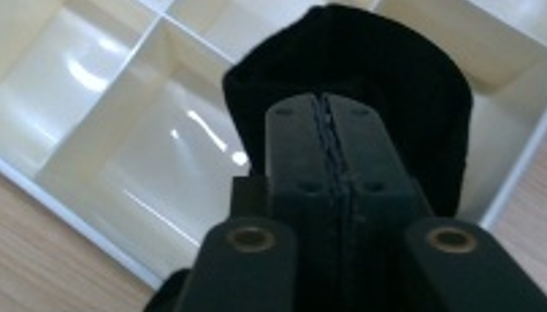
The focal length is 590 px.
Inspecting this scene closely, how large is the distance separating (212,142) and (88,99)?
5.4 centimetres

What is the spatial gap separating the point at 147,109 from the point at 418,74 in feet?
0.371

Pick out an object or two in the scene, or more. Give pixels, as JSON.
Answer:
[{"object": "black cloth", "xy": [372, 69]}]

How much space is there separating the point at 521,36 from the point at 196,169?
126 millimetres

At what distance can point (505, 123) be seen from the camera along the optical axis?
223mm

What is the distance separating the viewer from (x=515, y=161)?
0.155m

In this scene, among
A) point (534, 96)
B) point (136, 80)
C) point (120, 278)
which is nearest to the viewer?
point (534, 96)

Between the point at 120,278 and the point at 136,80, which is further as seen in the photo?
the point at 120,278

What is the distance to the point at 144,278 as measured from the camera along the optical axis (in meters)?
0.150

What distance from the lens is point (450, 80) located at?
0.170 meters

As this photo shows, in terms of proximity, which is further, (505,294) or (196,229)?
(196,229)

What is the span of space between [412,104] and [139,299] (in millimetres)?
126

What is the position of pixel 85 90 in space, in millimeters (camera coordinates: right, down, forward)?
(-76, -26, 236)

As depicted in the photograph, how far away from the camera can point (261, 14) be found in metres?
0.241

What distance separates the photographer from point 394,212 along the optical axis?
76 millimetres

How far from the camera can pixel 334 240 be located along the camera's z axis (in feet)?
0.250

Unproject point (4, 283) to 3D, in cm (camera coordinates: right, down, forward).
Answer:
(-10.2, 4.8, 22.6)

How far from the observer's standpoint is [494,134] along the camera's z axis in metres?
0.226
